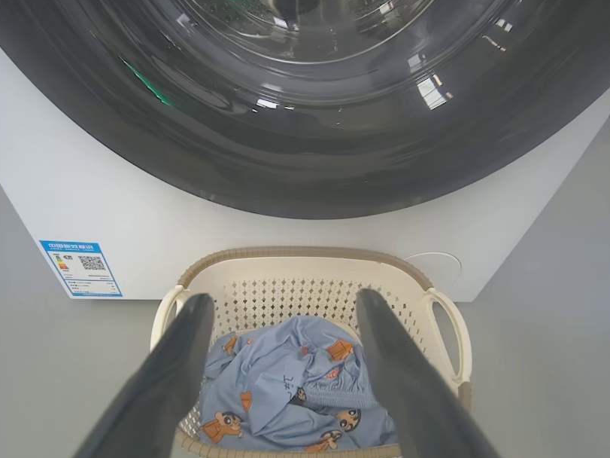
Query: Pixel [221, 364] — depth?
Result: The depth is 17 in.
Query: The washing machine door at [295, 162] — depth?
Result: The depth is 12 in.
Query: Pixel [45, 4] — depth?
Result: The depth is 9 in.
